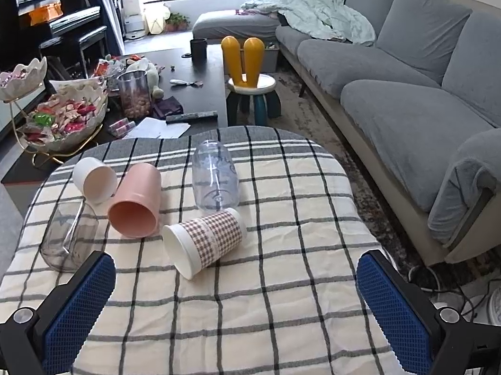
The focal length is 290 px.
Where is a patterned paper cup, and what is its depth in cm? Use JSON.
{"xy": [196, 242], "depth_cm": 33.3}
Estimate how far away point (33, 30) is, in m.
1.760
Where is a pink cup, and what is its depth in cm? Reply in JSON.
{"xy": [132, 217], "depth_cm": 41.8}
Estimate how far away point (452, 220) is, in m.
0.549
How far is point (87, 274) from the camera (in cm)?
8.8
